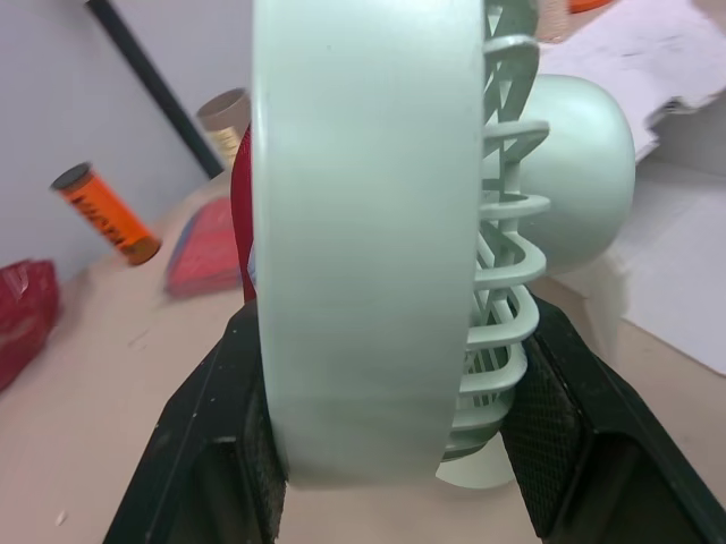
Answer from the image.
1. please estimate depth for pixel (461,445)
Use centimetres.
I'd say 7.2 centimetres.
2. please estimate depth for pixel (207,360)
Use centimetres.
I'd say 6.5 centimetres.
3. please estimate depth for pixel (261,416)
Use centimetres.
I'd say 6.1 centimetres.
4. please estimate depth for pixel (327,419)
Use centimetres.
I'd say 6.2 centimetres.
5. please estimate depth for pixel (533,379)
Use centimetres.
I'd say 6.7 centimetres.
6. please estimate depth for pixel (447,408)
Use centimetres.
I'd say 6.2 centimetres.
